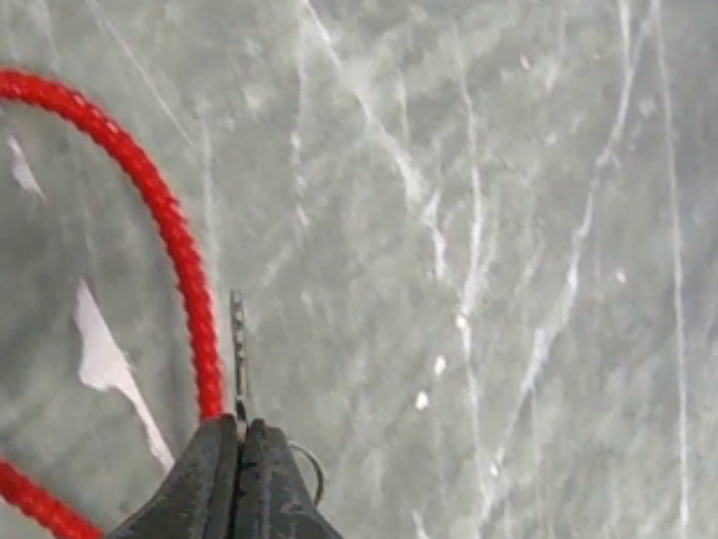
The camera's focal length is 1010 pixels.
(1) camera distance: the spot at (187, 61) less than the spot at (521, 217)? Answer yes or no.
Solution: yes
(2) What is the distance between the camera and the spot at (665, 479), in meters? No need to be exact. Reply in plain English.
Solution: The distance from the camera to the spot at (665, 479) comes out to 0.33 m.
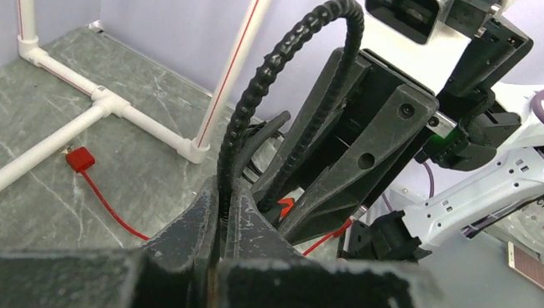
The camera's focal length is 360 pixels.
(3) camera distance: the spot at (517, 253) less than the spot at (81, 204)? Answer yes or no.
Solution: no
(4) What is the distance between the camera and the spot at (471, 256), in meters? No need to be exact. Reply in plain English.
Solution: The distance from the camera to the spot at (471, 256) comes out to 0.84 m.
